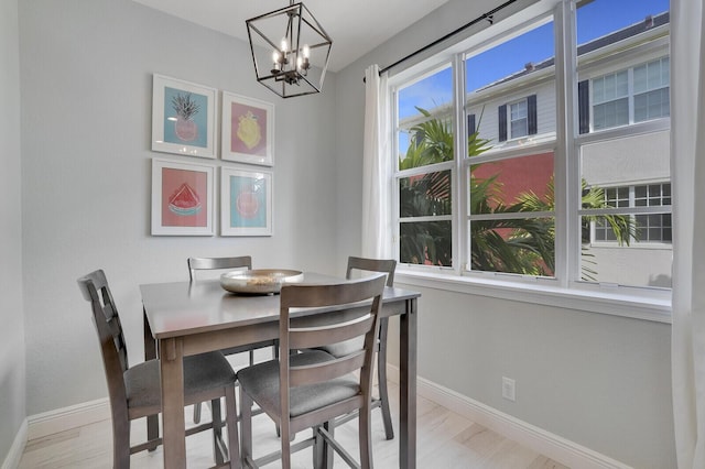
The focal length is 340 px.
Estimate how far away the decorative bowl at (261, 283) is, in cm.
154.2
